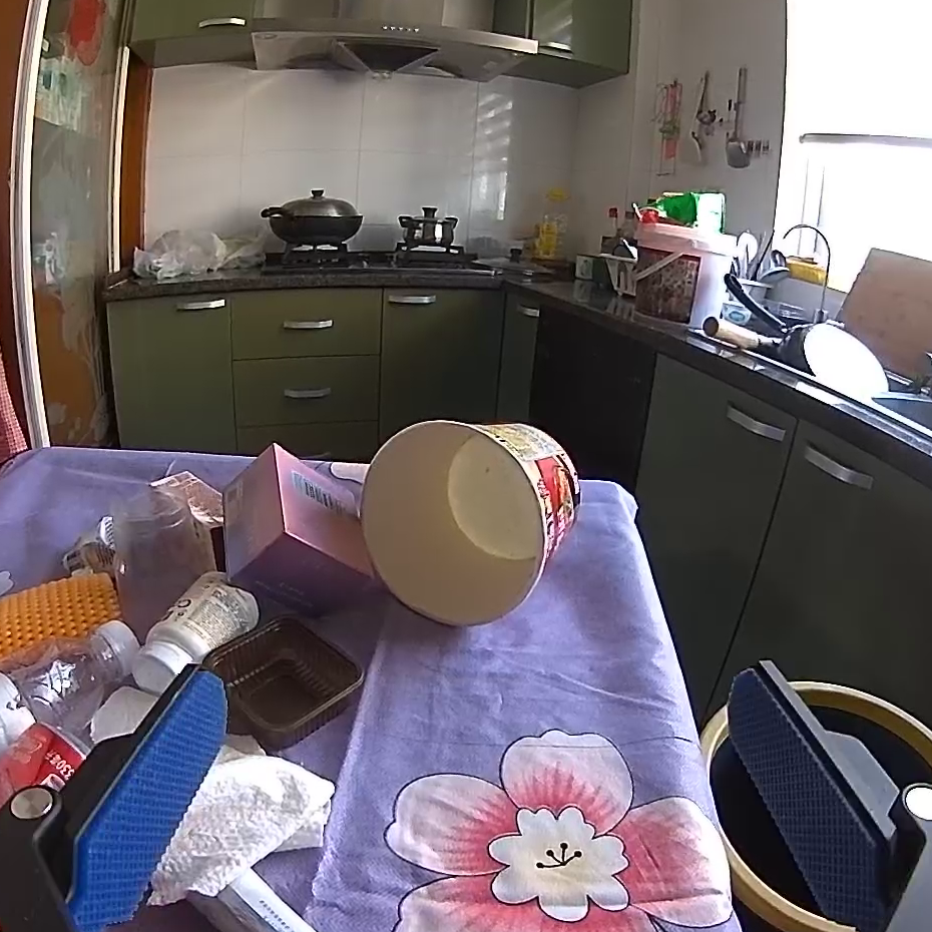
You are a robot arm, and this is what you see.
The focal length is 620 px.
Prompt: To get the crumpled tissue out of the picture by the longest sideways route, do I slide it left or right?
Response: right

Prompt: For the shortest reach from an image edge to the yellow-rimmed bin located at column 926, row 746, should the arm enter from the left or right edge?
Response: right

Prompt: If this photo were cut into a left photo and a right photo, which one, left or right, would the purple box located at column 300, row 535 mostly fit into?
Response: left

